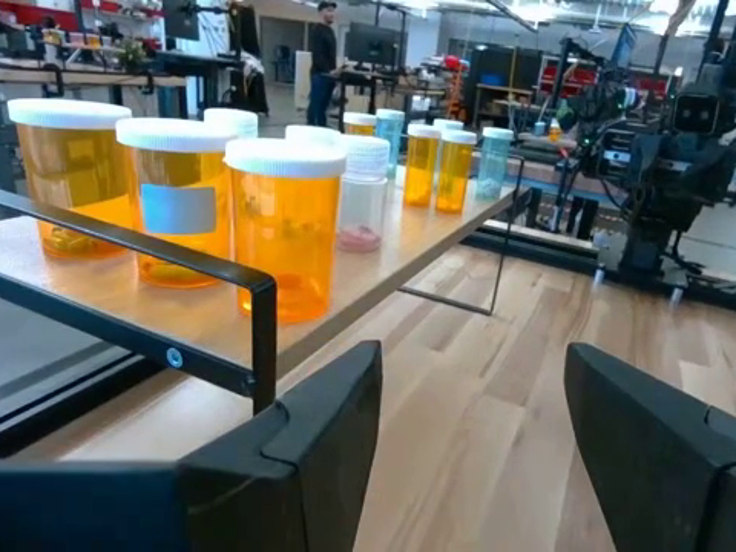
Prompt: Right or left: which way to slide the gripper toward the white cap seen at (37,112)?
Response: left

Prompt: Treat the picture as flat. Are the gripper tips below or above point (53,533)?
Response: above

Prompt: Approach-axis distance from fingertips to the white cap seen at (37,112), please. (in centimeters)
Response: 13.9 cm

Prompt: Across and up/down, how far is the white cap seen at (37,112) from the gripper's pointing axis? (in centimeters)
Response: 19.3 cm to the left and 5.1 cm up

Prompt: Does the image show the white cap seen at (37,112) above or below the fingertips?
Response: above

